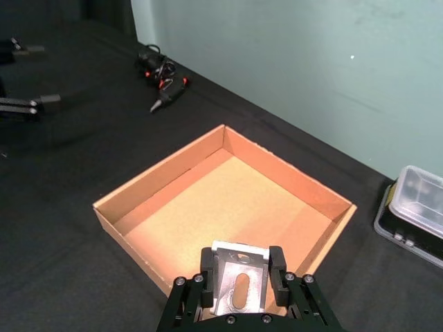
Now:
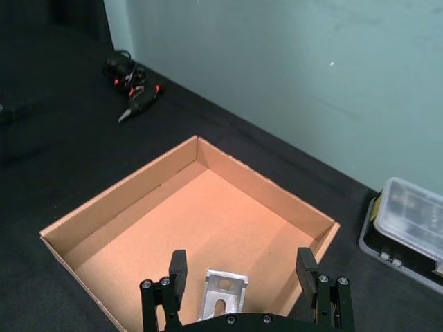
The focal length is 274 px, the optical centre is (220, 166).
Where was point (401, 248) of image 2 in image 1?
[414, 230]
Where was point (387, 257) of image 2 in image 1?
[400, 238]
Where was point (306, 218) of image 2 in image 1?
[325, 201]
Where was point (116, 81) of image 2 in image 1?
[147, 73]
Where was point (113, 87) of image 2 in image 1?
[144, 79]
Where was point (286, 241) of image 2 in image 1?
[306, 221]
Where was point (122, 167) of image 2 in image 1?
[156, 152]
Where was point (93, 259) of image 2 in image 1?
[137, 229]
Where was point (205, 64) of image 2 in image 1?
[227, 57]
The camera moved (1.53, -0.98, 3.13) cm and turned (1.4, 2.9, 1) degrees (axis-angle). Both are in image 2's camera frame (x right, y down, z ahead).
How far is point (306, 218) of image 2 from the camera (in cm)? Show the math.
In image 1: (325, 201)
Lens distortion: small
With the camera's turn undone = (325, 201) rotated by (-1.4, -2.9, -1) degrees = (310, 205)
Disparity in y = 205 − 218 = -13 px
Pixels from centre = 205 − 166 = 39 px
Depth = (focal length × move down − pixels from centre × move ahead) / disparity = (274 × (-0.98) − 39 × 3.13) / (-13) = (-268.52 − 122.07) / (-13) = -390.59 / (-13) = 30.0 cm
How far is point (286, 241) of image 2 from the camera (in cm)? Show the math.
In image 1: (306, 221)
Lens distortion: small
With the camera's turn undone = (306, 221) rotated by (-1.4, -2.9, -1) degrees = (292, 226)
Disparity in y = 226 − 241 = -15 px
Pixels from centre = 226 − 166 = 60 px
Depth = (focal length × move down − pixels from centre × move ahead) / disparity = (274 × (-0.98) − 60 × 3.13) / (-15) = (-268.52 − 187.8) / (-15) = -456.32 / (-15) = 30.4 cm
